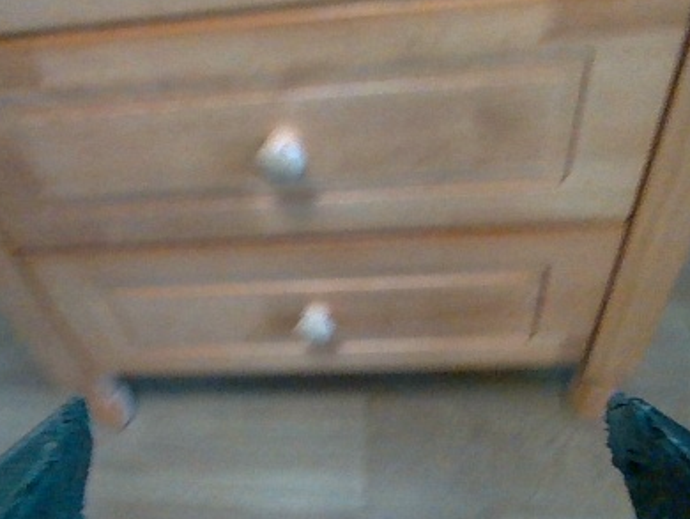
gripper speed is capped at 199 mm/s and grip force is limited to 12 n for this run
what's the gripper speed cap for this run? 199 mm/s
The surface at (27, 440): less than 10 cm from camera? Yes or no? yes
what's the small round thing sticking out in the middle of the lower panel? a white knob
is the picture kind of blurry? yes, it's blurry
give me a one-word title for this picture furniture
